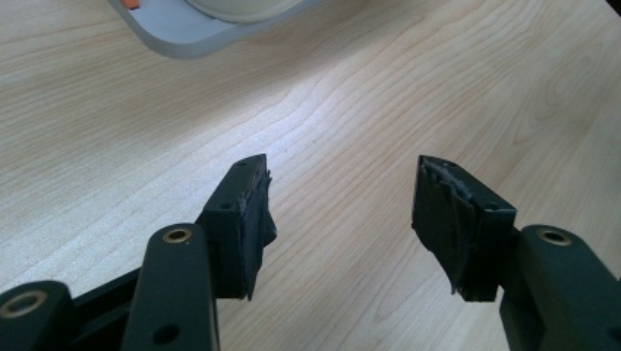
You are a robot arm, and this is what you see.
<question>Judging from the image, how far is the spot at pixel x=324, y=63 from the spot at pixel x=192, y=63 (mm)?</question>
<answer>84 mm.</answer>
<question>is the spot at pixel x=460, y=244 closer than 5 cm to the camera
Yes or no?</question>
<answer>No.</answer>
